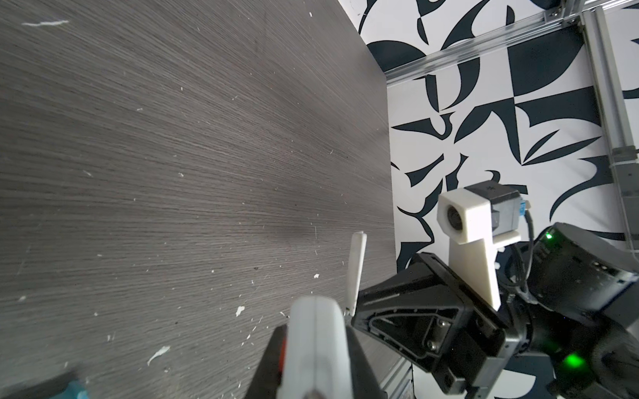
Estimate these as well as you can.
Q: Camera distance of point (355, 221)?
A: ~49.8 centimetres
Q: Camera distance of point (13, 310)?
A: ~13.1 centimetres
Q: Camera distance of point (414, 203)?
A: ~74.0 centimetres
